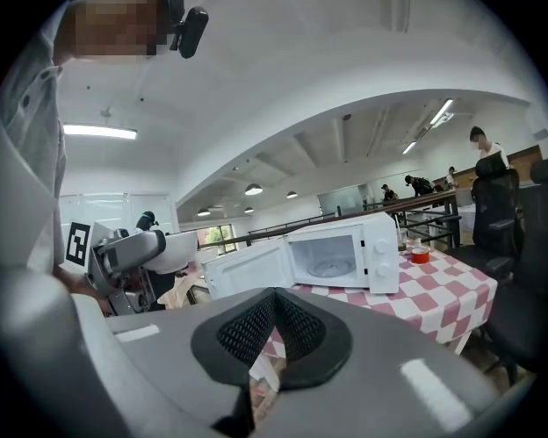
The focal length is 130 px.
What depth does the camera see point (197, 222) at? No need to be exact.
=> 530 centimeters.
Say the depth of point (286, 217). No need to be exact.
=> 620 centimeters.
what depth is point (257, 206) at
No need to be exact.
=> 670 centimeters.
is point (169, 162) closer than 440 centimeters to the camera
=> Yes.
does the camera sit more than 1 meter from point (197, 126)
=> Yes.
